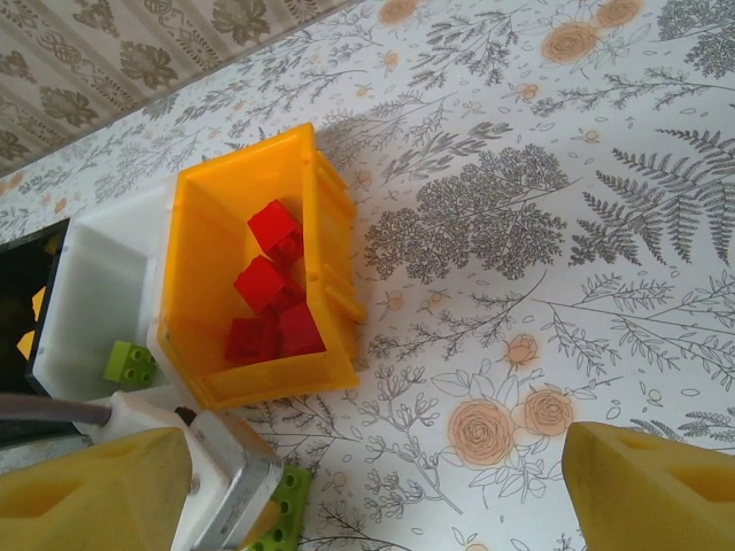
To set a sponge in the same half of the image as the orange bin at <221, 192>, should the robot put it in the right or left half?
left
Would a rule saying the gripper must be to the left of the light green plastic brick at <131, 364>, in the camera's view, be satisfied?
no
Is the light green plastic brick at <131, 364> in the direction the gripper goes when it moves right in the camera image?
no
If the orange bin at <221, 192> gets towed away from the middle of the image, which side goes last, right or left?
right
